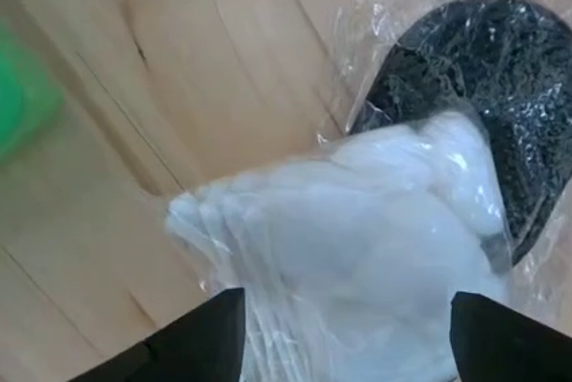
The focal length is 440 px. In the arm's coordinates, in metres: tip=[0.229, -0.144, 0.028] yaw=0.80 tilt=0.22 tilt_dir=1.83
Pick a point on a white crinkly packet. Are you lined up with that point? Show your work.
White crinkly packet: at (346, 277)
Going straight down, the gripper lands at: (343, 296)
Error right in the image: about 0.000 m
Error up in the image: about 0.006 m
Image right, in the arm's axes = (cos(yaw), sin(yaw)) = (cos(0.80), sin(0.80)) = (0.697, 0.717)
Image up, in the arm's axes = (-sin(yaw), cos(yaw)) = (-0.717, 0.697)
Move = error right * image right + error up * image up = 0.000 * (0.697, 0.717) + 0.006 * (-0.717, 0.697) = (-0.004, 0.004) m
Goal = tip + move = (0.229, -0.144) + (-0.004, 0.004) = (0.225, -0.140) m
Length of the move = sqrt((-0.004)^2 + 0.004^2) = 0.006 m
Lined up (within 0.02 m)? 0.006 < 0.02, so yes
